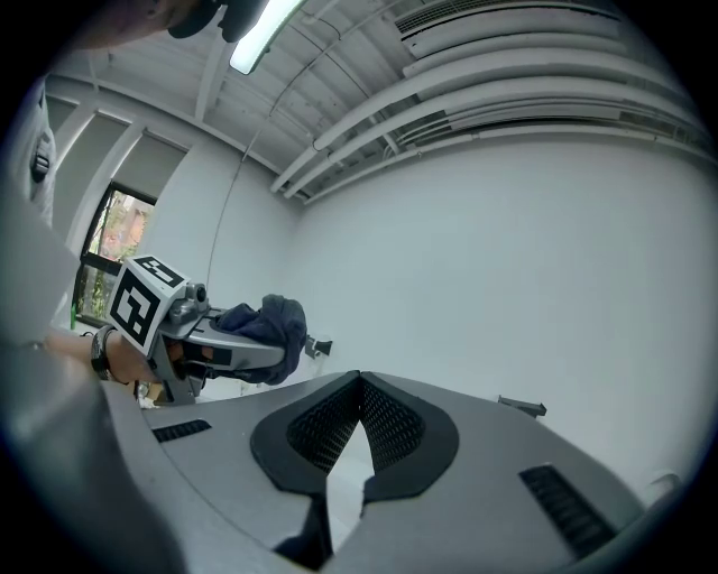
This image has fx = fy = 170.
**Give me the range from the camera to the cloth seen at 276,324. Give it in meters. Number only.**
0.162

**Quick one: the surface at 425,204 or the surface at 376,144, which is farther out from the camera?**
surface at 376,144

**Is the separation between the surface at 343,267 and the camera under 0.8 m? True or false?**
False.

